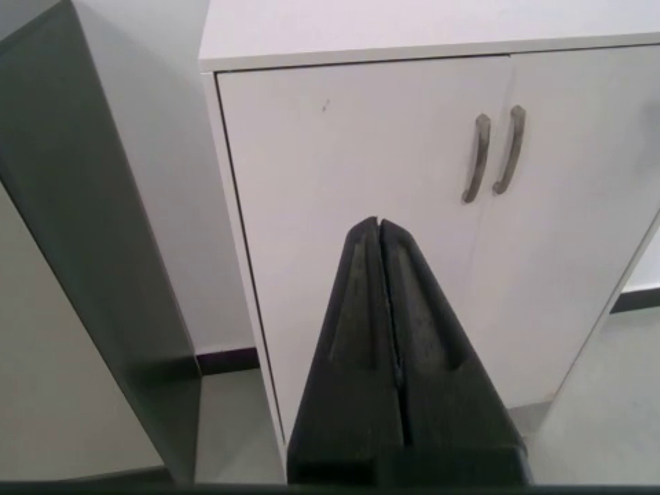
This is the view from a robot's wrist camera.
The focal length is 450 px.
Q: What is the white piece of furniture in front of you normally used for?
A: It is normally used for storing things out of sight.
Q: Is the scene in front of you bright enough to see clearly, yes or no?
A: Yes
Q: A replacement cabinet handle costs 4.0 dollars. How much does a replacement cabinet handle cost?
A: 4.0 dollars
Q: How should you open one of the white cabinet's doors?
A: Grip its handle and pull gently
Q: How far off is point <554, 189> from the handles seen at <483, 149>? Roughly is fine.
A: approximately 5 inches
